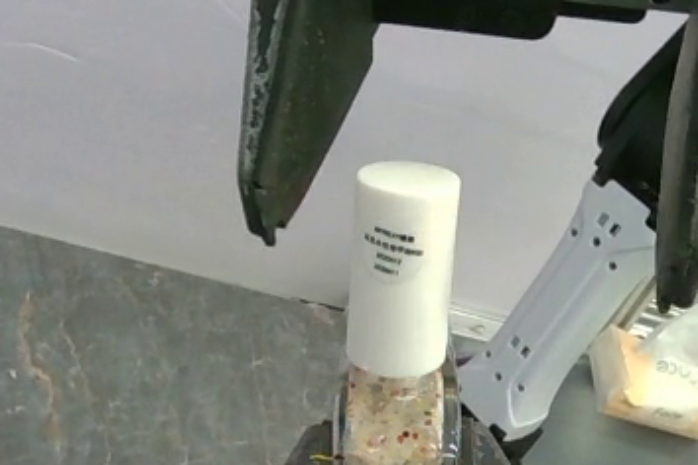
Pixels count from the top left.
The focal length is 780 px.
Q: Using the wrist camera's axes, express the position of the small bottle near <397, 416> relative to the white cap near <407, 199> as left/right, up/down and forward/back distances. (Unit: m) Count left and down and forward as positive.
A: 0.002, 0.032, 0.013
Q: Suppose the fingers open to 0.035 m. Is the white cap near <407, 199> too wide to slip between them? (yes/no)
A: No
